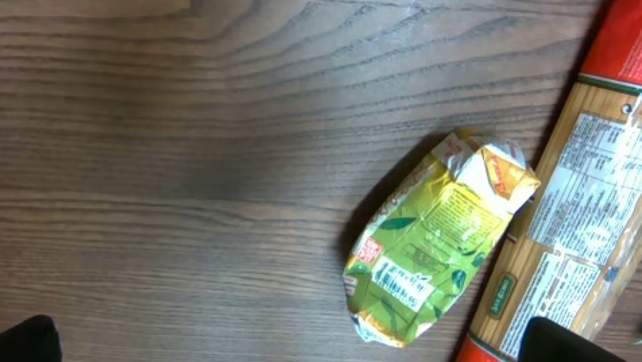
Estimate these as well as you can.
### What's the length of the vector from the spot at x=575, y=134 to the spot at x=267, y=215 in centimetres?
19.1 centimeters.

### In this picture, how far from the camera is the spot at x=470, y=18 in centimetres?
26.2 centimeters.

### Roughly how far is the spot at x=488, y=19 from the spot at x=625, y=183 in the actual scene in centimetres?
12.0 centimeters.

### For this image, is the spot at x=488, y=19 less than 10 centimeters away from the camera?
Nope.

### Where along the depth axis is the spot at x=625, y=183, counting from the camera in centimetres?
26.0 centimeters.

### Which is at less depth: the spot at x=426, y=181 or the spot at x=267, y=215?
The spot at x=426, y=181.

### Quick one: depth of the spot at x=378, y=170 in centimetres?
28.6 centimeters.

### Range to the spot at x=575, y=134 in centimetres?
26.8 centimeters.

